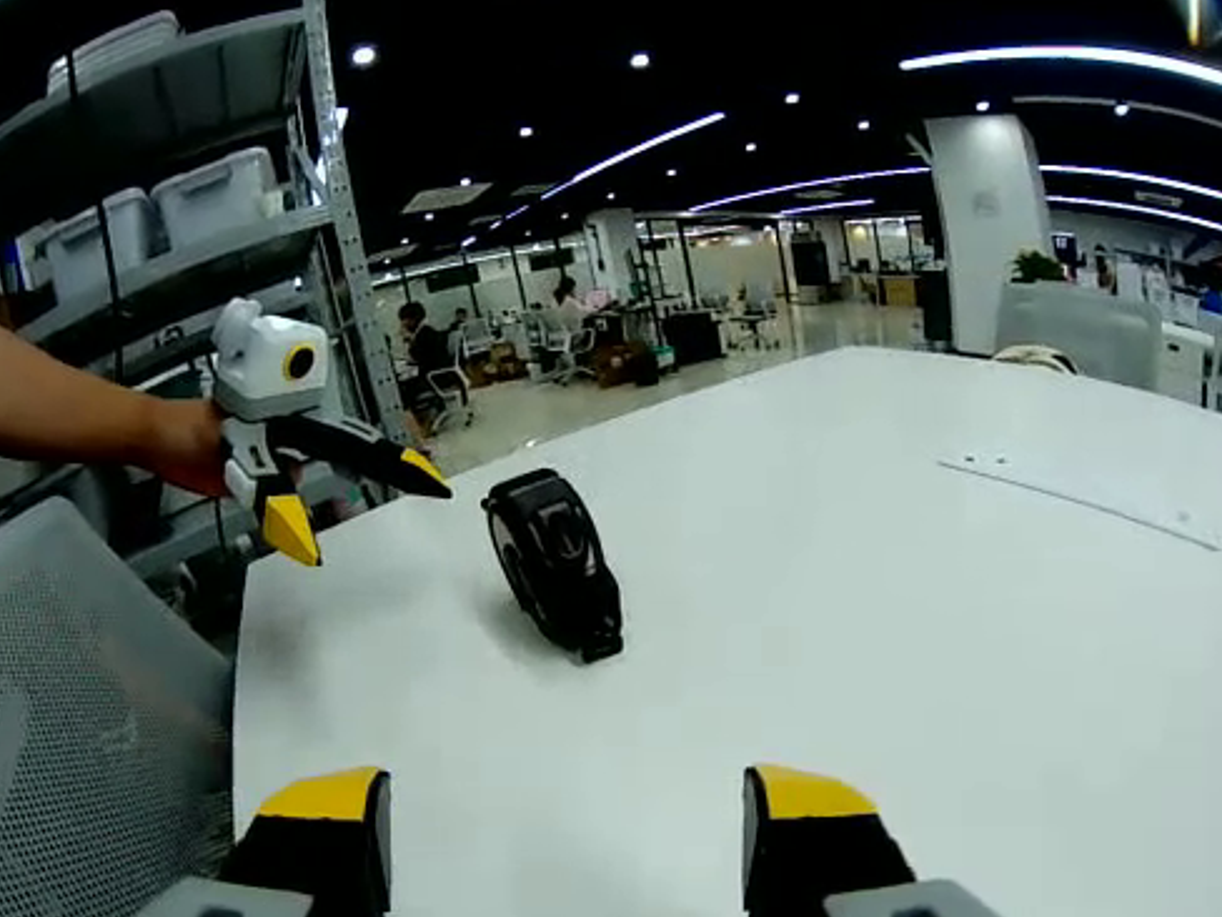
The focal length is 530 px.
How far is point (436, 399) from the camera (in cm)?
454.1
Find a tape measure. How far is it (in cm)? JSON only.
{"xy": [542, 529], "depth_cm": 27.3}
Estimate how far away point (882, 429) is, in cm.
49.9
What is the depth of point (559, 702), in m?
0.251
